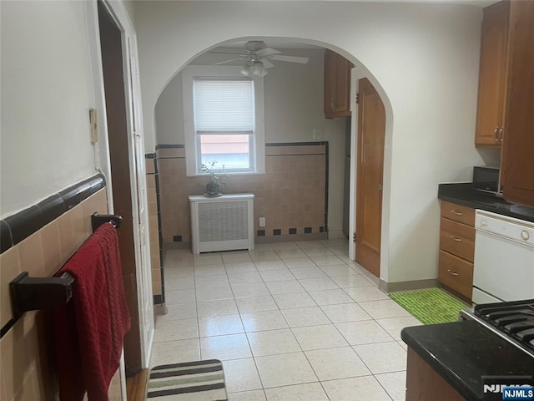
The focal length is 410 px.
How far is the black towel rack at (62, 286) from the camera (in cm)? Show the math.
Edge pixels: (12, 313), (121, 223)
Real size ≈ 24.8 cm
Size in the image = sqrt((121 - 12)^2 + (313 - 223)^2) = 141 px
Distance from the camera = focal length * real size / size in the image = 410 * 24.8 / 141 = 72.1 cm
